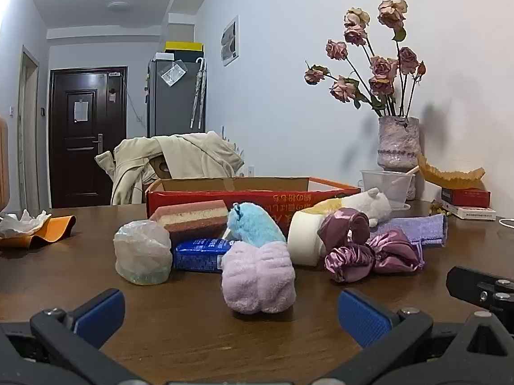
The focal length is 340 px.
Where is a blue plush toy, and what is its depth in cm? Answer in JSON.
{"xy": [254, 226], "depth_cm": 35.5}
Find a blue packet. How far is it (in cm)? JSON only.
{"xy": [200, 254], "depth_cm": 35.1}
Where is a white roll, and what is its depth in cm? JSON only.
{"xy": [304, 237], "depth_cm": 35.1}
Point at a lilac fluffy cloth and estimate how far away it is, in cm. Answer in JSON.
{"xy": [259, 280], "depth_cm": 24.6}
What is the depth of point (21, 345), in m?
0.078
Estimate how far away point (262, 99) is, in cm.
198.0
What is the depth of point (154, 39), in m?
4.319
